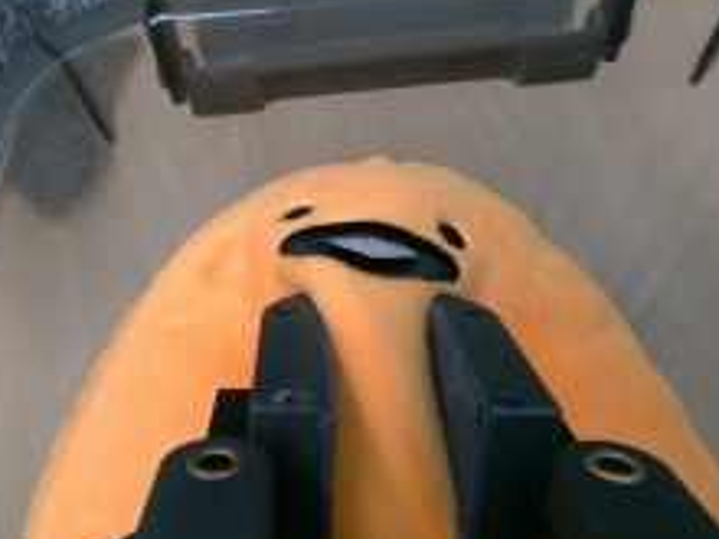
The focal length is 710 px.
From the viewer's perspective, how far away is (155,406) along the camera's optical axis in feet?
0.36

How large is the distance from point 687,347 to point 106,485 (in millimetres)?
202

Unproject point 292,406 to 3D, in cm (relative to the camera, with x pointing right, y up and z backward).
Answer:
(-0.7, -1.5, -7.6)

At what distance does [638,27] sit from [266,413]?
0.12 meters

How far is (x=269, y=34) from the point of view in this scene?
0.480ft

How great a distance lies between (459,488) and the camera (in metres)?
0.09

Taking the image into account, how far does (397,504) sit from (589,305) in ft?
0.24

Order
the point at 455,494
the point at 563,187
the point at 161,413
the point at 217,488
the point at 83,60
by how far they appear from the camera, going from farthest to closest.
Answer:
the point at 563,187
the point at 83,60
the point at 161,413
the point at 455,494
the point at 217,488

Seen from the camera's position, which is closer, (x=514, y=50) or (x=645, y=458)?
(x=645, y=458)

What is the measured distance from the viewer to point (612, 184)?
271 millimetres

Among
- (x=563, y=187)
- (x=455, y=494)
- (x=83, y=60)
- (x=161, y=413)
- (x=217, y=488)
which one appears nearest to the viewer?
(x=217, y=488)

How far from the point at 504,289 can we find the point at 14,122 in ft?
0.33

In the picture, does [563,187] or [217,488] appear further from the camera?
[563,187]

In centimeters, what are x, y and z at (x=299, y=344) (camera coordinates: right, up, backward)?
(-0.8, -1.0, -9.0)

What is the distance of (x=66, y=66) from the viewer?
141mm

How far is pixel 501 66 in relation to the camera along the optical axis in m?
0.16

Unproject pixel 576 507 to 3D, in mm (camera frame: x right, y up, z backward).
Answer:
(20, -22, -65)

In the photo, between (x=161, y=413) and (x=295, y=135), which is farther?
(x=295, y=135)

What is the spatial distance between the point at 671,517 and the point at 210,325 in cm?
8.4

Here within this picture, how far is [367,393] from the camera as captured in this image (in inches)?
3.64

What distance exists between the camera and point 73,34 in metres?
0.14

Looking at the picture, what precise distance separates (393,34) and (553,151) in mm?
149

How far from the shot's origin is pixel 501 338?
0.304 ft
